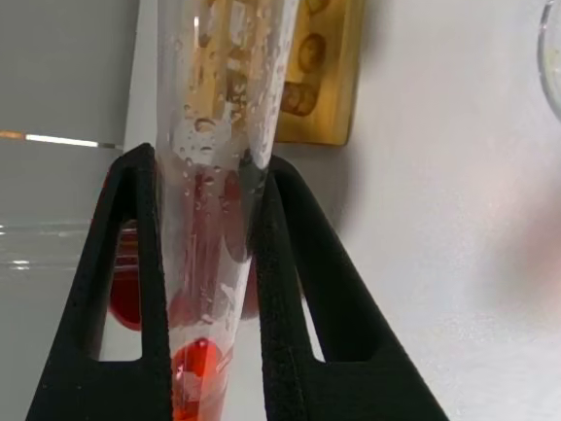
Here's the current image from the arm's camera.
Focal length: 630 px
[request] i need the depth for the spot at pixel (399, 133)
I need it in m. Answer in a sentence.
[reply] It's 0.299 metres away.
[request] Estimate the true distance between the spot at pixel (399, 133) and the spot at pixel (504, 98). I need it in m. Tell me briefly.
[reply] Somewhere around 0.048 metres.
[request] quick check: the spot at pixel (504, 98) or the spot at pixel (115, 2) closer to cam? Answer in a sentence.
[reply] The spot at pixel (504, 98) is closer.
[request] Does the spot at pixel (135, 10) or the spot at pixel (278, 311) sit farther from the camera? Tell me briefly.
[reply] Farther: the spot at pixel (135, 10)
